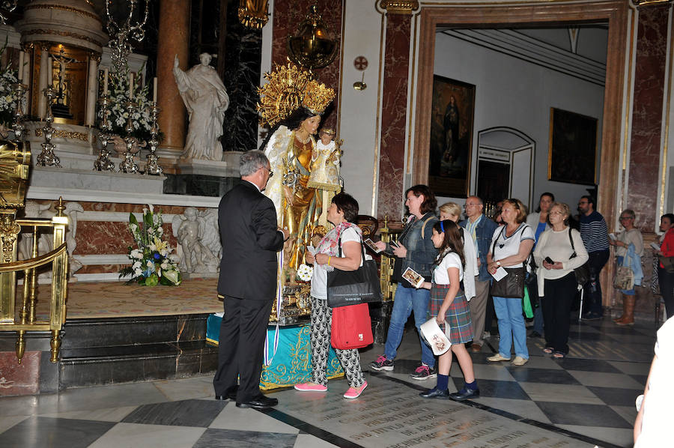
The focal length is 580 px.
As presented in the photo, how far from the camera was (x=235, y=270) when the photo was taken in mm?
4449

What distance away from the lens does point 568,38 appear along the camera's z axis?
17.0m

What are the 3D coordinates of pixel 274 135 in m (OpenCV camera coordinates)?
(-0.60, -0.85, 5.60)

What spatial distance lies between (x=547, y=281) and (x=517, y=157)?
419 inches

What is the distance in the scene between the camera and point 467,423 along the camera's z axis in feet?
14.4

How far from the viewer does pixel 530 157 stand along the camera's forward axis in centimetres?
1650

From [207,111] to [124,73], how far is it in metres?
1.42

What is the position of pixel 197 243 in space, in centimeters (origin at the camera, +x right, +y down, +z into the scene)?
(-202, 28, 844)

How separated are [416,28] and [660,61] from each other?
174 inches

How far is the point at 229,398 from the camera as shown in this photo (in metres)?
4.71

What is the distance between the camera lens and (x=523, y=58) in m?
15.8

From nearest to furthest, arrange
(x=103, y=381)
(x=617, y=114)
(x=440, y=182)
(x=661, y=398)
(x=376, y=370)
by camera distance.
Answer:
(x=661, y=398) → (x=103, y=381) → (x=376, y=370) → (x=617, y=114) → (x=440, y=182)

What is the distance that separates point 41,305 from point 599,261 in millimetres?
7722

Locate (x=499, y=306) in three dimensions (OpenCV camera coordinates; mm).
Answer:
(1800, 915, 6434)

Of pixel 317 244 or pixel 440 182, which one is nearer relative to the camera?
pixel 317 244

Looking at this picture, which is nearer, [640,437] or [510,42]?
[640,437]

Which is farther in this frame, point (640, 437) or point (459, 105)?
point (459, 105)

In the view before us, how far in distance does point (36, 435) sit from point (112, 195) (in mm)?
4265

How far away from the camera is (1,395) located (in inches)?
179

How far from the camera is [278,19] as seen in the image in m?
10.9

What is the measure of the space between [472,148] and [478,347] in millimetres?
8885

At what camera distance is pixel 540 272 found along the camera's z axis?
6730 mm

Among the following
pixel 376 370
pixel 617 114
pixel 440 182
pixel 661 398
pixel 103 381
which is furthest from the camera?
pixel 440 182
